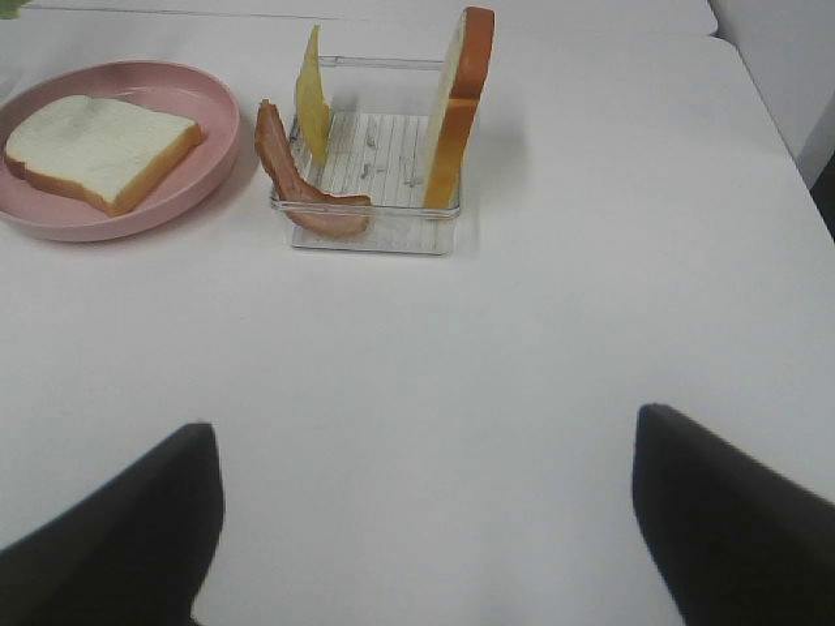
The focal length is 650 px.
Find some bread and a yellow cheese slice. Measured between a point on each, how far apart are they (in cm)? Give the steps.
Bread: pixel (99, 150), depth ≈ 51.1 cm
Yellow cheese slice: pixel (311, 107), depth ≈ 52.4 cm
Offset in the image plane ≈ 16.6 cm
Depth offset = 52.4 − 51.1 = 1.3 cm
Total distance = √(offset in the image plane² + depth offset²) = √(16.6² + 1.3²) = 16.7 cm
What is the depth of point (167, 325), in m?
0.438
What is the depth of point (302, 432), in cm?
38.8
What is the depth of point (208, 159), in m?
0.539
